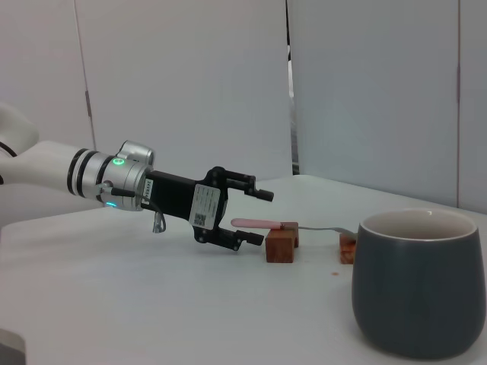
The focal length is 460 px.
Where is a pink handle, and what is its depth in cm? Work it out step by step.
Location: (239, 222)
Opposite edges: (230, 222), (281, 224)
Apparent size = √((281 − 230)² + (224 − 222)²) = 51 px
Physical size ≈ 6.0 cm
Depth = focal length × physical size / apparent size = 460 × 6.0 / 51 = 54.1 cm
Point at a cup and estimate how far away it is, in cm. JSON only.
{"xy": [418, 281], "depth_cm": 30.1}
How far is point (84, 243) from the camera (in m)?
0.634
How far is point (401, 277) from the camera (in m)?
0.306
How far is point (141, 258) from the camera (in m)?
0.559
